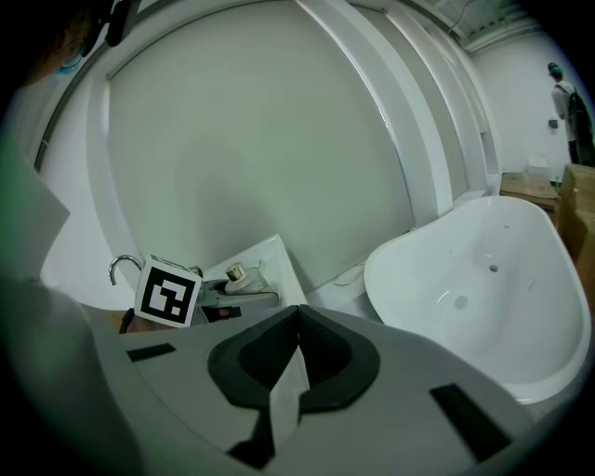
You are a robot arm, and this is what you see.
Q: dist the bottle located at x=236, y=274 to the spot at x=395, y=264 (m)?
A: It comes to 0.566 m.
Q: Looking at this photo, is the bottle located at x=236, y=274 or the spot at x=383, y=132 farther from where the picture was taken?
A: That's the spot at x=383, y=132.
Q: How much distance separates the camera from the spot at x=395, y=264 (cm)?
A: Roughly 49.3 cm.
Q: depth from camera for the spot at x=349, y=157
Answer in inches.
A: Looks like 24.2 in.
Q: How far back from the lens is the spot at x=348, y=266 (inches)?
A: About 29.3 in from the camera.
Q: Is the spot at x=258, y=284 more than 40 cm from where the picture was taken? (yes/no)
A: no
